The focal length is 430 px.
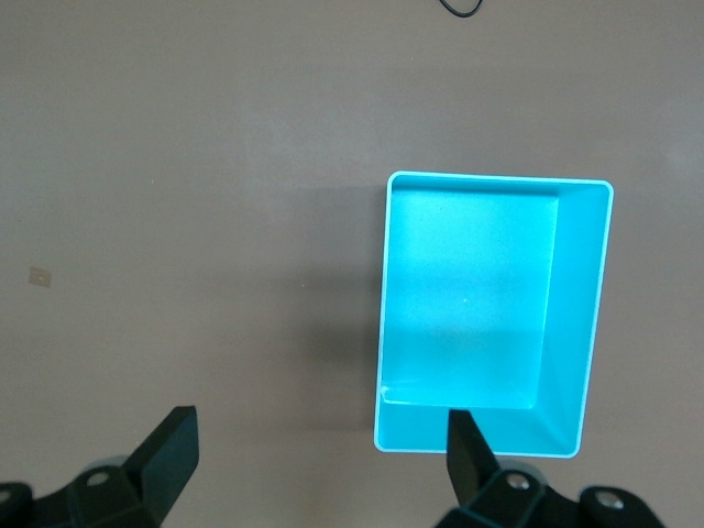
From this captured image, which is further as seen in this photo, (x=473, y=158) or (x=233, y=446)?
(x=233, y=446)

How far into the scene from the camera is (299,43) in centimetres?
51.9

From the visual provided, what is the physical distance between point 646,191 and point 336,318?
1.418ft

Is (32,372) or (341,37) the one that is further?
(32,372)

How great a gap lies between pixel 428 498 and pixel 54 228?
0.631 metres

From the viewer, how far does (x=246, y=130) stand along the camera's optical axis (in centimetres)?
53.4

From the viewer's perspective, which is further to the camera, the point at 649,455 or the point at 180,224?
the point at 649,455

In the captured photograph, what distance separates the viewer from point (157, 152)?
53.9 centimetres

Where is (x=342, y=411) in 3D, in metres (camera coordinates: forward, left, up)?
(0.586, 0.017, -0.202)

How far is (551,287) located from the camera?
21.92 inches

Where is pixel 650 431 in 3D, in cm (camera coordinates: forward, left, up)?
(58.7, -41.2, -23.1)

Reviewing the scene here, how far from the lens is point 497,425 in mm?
547

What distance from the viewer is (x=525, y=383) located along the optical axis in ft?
1.898

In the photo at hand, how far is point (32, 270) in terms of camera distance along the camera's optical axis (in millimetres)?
562

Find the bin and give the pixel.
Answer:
(580, 309)

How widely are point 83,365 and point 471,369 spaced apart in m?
0.532

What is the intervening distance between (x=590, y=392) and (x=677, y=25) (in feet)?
1.555

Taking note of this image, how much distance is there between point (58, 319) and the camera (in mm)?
571
